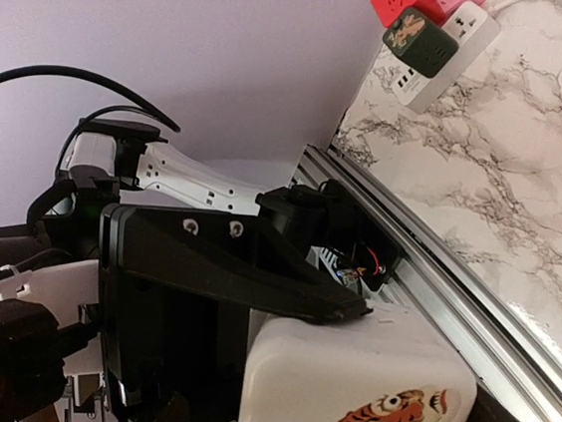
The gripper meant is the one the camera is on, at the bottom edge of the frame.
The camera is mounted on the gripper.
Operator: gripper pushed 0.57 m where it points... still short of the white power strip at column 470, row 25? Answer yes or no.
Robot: no
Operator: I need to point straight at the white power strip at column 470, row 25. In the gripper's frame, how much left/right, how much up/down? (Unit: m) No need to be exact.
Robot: 0.18 m to the right / 0.17 m up
